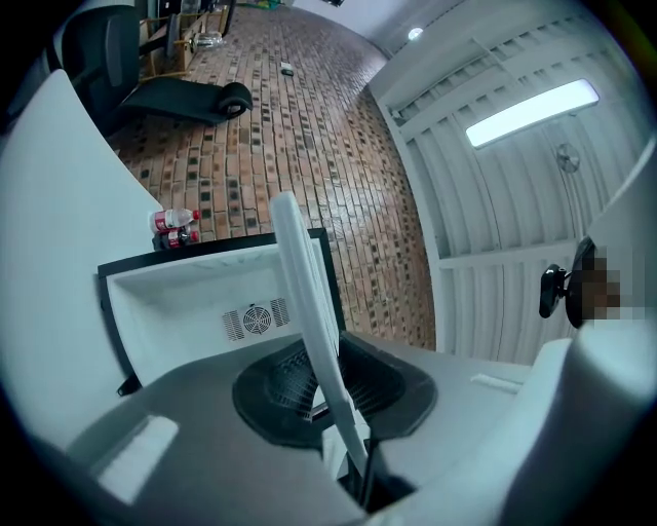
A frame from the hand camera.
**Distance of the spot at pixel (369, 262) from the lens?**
About 34.7 in

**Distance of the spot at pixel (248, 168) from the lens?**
About 23.5 in

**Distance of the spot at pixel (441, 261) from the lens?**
About 53.7 in

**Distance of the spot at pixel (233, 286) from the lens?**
About 15.3 in

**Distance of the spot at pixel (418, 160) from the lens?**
About 57.5 in

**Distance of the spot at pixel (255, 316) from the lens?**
About 16.1 in

